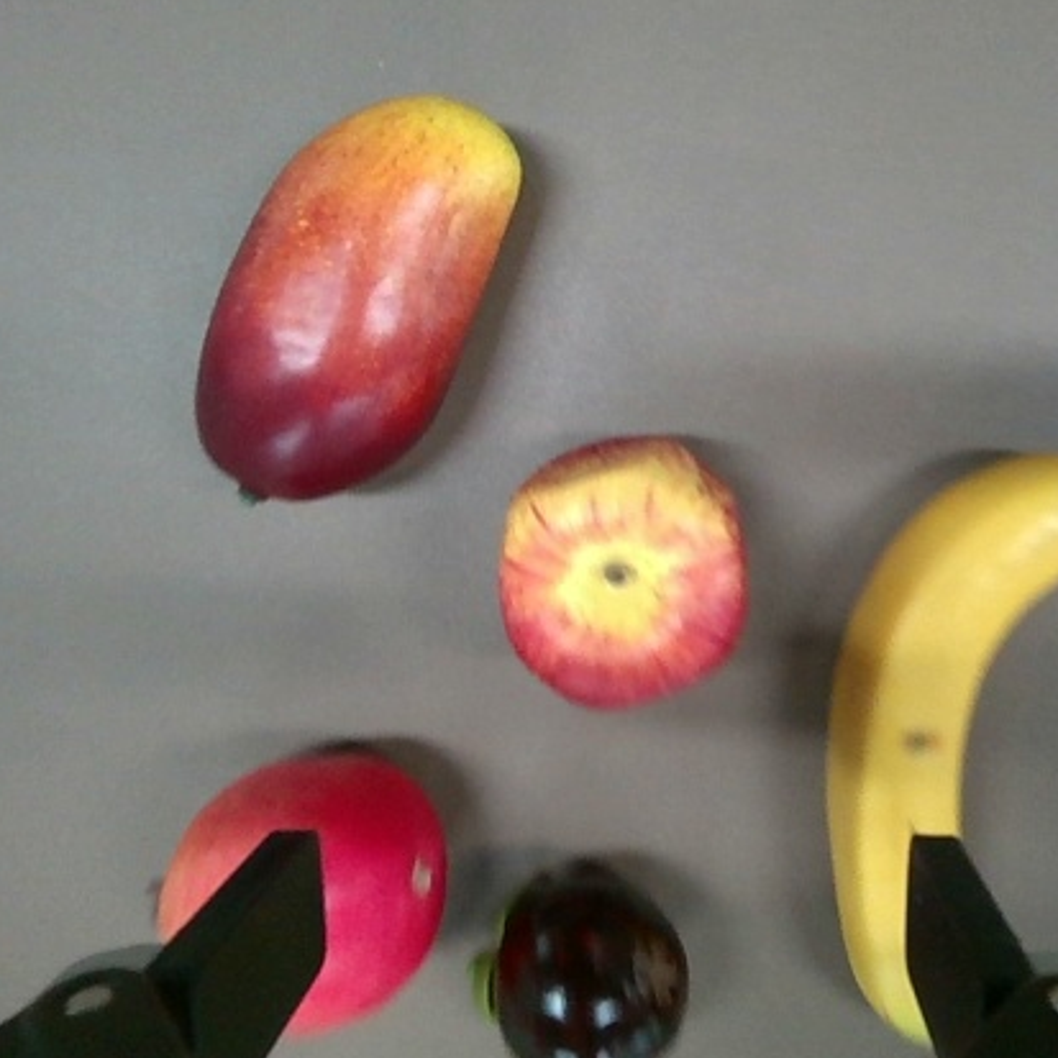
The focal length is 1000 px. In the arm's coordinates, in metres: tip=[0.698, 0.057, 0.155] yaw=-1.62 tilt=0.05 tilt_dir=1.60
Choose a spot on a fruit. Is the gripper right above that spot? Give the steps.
Fruit: at (365, 260)
Spot straight below the gripper: (667, 664)
Error right in the picture ≈ -0.071 m
Error up in the picture ≈ 0.120 m
Picture right, in the arm's axes = (cos(yaw), sin(yaw)) = (cos(-1.62), sin(-1.62)) = (-0.049, -0.999)
Picture up, in the arm's axes = (-sin(yaw), cos(yaw)) = (0.999, -0.049)
Move = error right × picture right + error up × picture up = -0.071 × (-0.049, -0.999) + 0.120 × (0.999, -0.049) = (0.123, 0.065) m
New position = tip + move = (0.698, 0.057) + (0.123, 0.065) = (0.821, 0.122) m
Distance to move = √(0.123² + 0.065²) = 0.139 m
Lined up (within 0.02 m)? 0.139 ≥ 0.02, so no
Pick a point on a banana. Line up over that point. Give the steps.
Banana: at (1013, 529)
Spot straight below the gripper: (667, 664)
Error right in the picture ≈ 0.098 m
Error up in the picture ≈ 0.046 m
Picture right, in the arm's axes = (cos(yaw), sin(yaw)) = (cos(-1.62), sin(-1.62)) = (-0.049, -0.999)
Picture up, in the arm's axes = (-sin(yaw), cos(yaw)) = (0.999, -0.049)
Move = error right × picture right + error up × picture up = 0.098 × (-0.049, -0.999) + 0.046 × (0.999, -0.049) = (0.041, -0.100) m
New position = tip + move = (0.698, 0.057) + (0.041, -0.100) = (0.739, -0.043) m
Distance to move = √(0.041² + (-0.100)²) = 0.108 m
Lined up before the move (within 0.02 m)? 0.108 ≥ 0.02, so no
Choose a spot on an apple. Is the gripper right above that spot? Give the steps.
Apple: at (375, 823)
Spot straight below the gripper: (667, 664)
Error right in the picture ≈ -0.080 m
Error up in the picture ≈ -0.033 m
Picture right, in the arm's axes = (cos(yaw), sin(yaw)) = (cos(-1.62), sin(-1.62)) = (-0.049, -0.999)
Picture up, in the arm's axes = (-sin(yaw), cos(yaw)) = (0.999, -0.049)
Move = error right × picture right + error up × picture up = -0.080 × (-0.049, -0.999) + (-0.033) × (0.999, -0.049) = (-0.029, 0.082) m
New position = tip + move = (0.698, 0.057) + (-0.029, 0.082) = (0.669, 0.139) m
Distance to move = √((-0.029)² + 0.082²) = 0.087 m
Lined up (within 0.02 m)? 0.087 ≥ 0.02, so no
